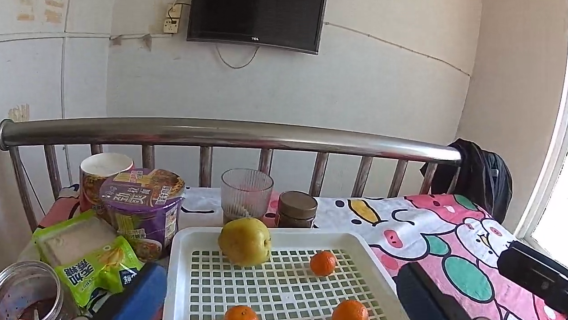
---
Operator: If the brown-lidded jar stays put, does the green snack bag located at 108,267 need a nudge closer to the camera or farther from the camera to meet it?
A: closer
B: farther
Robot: B
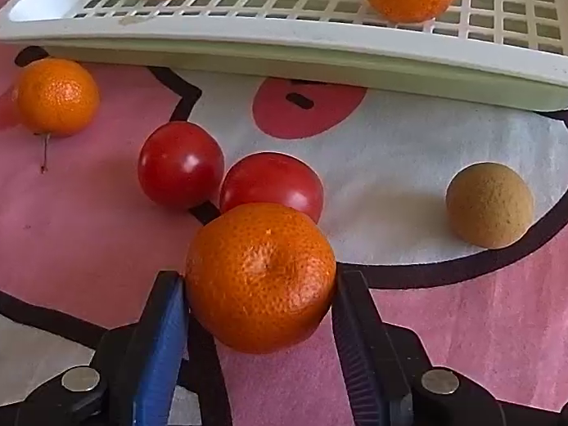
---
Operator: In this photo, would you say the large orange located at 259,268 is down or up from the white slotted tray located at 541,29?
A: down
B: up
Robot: A
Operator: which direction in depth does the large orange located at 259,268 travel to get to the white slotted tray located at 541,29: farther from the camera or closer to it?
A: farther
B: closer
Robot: A
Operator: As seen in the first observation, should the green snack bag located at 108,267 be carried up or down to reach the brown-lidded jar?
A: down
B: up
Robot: B
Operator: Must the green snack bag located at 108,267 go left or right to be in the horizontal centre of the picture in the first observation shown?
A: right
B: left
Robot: A
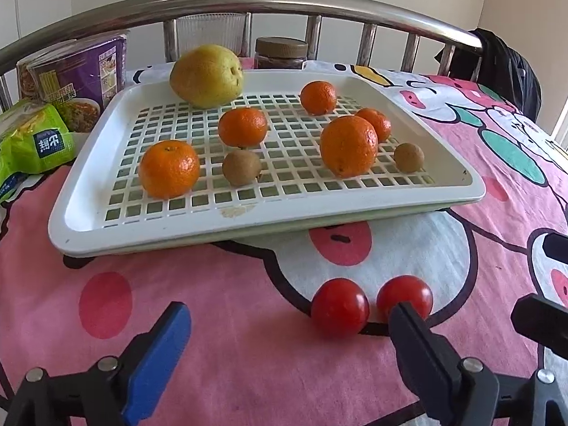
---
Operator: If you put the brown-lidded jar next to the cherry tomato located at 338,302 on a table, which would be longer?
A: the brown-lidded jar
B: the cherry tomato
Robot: A
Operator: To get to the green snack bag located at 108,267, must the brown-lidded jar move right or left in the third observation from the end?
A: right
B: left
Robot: B
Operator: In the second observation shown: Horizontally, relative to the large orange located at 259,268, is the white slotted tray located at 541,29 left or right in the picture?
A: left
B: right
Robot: B
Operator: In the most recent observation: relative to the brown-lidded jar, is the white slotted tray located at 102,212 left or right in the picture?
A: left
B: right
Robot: A
